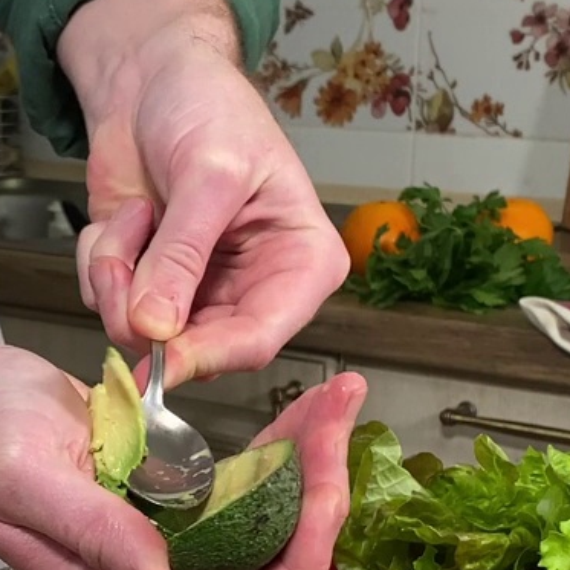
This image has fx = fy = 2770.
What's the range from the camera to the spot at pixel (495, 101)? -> 2.14 metres
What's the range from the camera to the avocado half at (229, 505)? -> 1.06 metres
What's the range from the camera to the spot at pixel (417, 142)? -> 2.20 metres
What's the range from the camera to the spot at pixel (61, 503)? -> 1.03 metres
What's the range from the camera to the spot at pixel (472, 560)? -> 1.24 metres
